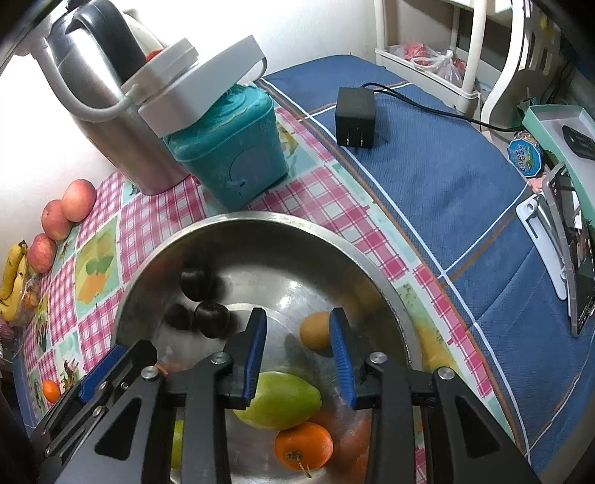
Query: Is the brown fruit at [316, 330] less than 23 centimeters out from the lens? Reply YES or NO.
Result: YES
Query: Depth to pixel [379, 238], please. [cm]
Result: Estimated at 17.3 centimeters.
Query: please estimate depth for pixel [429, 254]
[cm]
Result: The camera is 15.9 centimeters from pixel [429, 254].
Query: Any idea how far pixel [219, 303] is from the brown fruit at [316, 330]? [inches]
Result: It comes to 3.2 inches.
